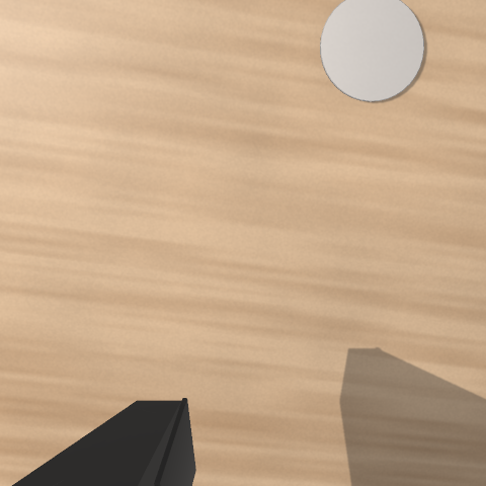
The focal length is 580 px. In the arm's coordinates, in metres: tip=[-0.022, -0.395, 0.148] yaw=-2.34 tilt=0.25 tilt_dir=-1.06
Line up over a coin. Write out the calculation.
Coin: at (372, 48)
Spot straight below the gripper: (345, 311)
Error right in the picture: about 0.005 m
Error up in the picture: about 0.067 m
Picture right, in the arm's axes = (cos(yaw), sin(yaw)) = (cos(-2.34), sin(-2.34)) = (-0.696, -0.718)
Picture up, in the arm's axes = (-sin(yaw), cos(yaw)) = (0.718, -0.696)
Move = error right * picture right + error up * picture up = 0.005 * (-0.696, -0.718) + 0.067 * (0.718, -0.696) = (0.045, -0.050) m
New position = tip + move = (-0.022, -0.395) + (0.045, -0.050) = (0.023, -0.445) m
Length of the move = sqrt(0.045^2 + (-0.050)^2) = 0.067 m
Lined up to begin with (within 0.02 m)? 0.067 >= 0.02, so no
